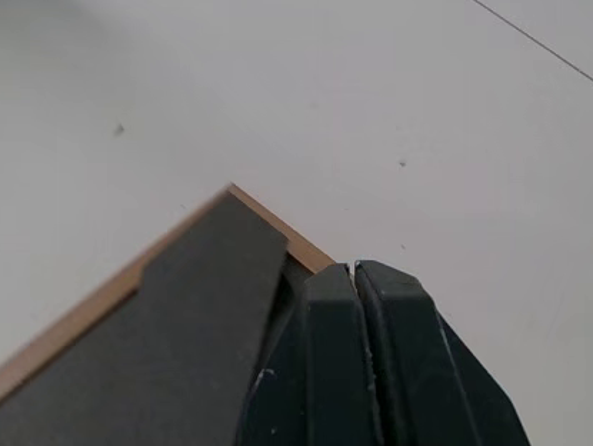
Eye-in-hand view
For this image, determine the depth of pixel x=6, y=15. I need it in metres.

0.295 metres.

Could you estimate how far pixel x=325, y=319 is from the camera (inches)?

2.8 inches.

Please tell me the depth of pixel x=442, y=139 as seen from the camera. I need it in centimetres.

26.4 centimetres.

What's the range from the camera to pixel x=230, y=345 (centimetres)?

15.0 centimetres.

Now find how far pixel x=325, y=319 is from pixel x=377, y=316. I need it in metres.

0.007 metres.

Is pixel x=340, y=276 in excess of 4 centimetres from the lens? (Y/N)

Y.

